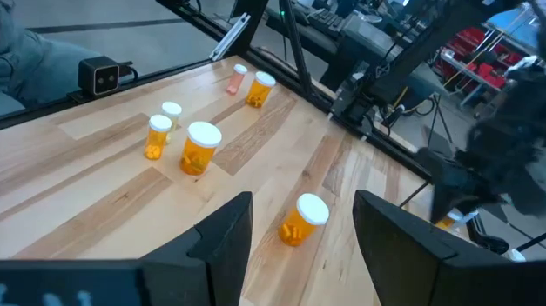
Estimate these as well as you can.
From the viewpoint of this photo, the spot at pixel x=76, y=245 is 0.272 meters away.
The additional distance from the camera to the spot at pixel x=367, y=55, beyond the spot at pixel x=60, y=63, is 0.411 meters.
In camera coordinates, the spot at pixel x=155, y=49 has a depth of 2.116 meters.
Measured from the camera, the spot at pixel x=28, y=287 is 0.036 meters away.
